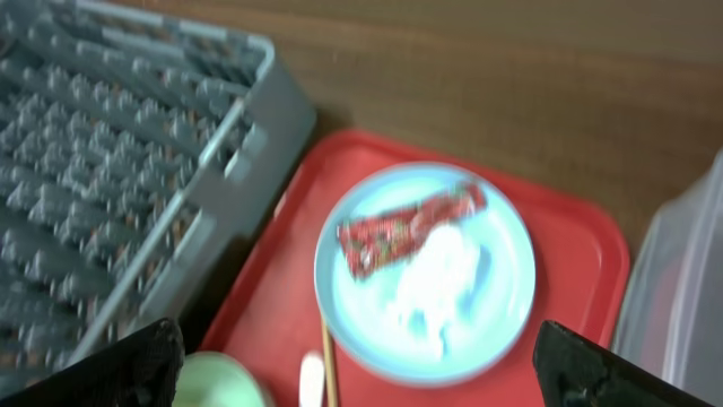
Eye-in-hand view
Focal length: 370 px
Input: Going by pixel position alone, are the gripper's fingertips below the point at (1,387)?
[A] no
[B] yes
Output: [A]
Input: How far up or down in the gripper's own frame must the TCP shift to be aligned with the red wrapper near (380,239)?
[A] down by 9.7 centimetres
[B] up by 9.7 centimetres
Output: [A]
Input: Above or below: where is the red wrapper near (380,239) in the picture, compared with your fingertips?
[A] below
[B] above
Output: [B]
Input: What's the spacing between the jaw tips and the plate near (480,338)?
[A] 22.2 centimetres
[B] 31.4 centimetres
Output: [A]
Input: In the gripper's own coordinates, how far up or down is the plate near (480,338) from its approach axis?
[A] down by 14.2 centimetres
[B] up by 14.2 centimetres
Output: [A]
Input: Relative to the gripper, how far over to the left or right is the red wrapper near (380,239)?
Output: right by 1.9 centimetres
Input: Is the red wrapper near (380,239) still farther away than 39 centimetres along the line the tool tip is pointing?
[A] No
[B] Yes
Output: [A]
